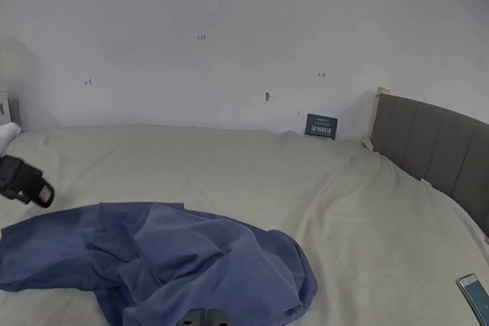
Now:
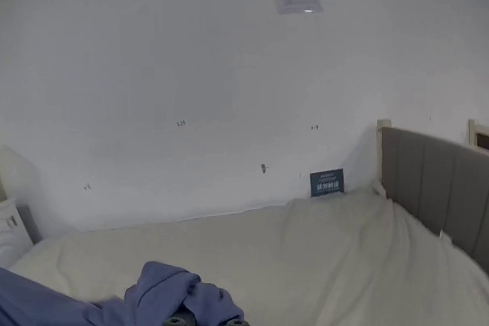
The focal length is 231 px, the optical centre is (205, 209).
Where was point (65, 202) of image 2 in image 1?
[59, 96]
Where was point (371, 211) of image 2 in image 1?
[359, 153]
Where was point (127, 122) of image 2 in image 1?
[148, 26]
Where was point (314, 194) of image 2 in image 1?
[308, 133]
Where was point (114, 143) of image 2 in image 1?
[129, 43]
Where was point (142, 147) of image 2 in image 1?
[157, 51]
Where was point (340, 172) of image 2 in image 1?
[335, 121]
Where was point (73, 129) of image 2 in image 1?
[91, 24]
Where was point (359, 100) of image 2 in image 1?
[365, 66]
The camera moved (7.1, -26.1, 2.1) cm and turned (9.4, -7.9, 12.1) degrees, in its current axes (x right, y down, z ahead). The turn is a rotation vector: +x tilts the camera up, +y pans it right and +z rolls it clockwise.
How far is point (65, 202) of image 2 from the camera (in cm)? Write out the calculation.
Same point in image 1: (59, 96)
Lens distortion: too large to triangulate
Estimated depth ≈ 131.2 cm
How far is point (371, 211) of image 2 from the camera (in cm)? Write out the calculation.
Same point in image 1: (359, 153)
Lens distortion: too large to triangulate
Estimated depth ≈ 75.6 cm
